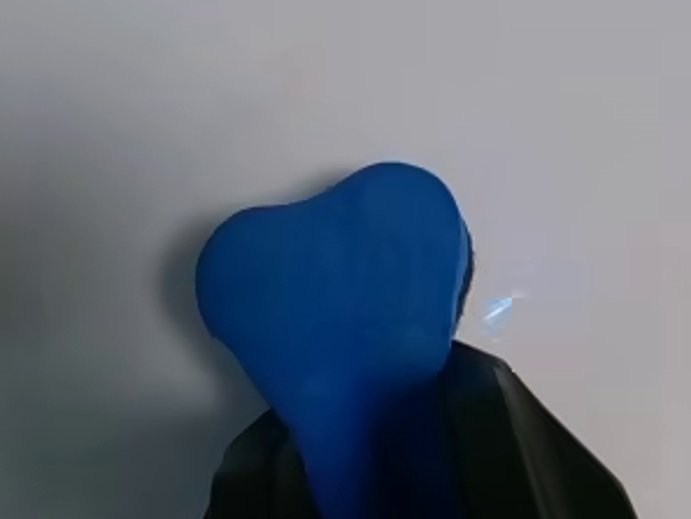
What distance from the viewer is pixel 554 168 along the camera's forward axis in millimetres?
140

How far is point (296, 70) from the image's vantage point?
0.146 metres

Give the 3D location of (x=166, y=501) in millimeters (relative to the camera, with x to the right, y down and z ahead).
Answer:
(-30, 40, 149)

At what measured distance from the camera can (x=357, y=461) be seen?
0.387 ft

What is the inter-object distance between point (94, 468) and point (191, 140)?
0.185 ft

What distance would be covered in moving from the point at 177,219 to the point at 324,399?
44mm

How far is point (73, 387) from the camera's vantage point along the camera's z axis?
15.1 centimetres

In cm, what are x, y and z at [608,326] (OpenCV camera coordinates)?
(4.0, 1.0, 13.9)

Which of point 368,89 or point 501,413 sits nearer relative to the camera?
point 501,413

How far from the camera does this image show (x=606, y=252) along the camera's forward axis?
13.9 cm

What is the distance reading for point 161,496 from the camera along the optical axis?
149 mm

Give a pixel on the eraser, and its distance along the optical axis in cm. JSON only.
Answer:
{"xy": [329, 275], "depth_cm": 12.6}

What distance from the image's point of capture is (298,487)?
114 millimetres

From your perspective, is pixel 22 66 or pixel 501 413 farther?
pixel 22 66

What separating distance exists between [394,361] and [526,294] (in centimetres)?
3.0

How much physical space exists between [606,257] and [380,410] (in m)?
0.045

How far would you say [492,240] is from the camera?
0.464 feet
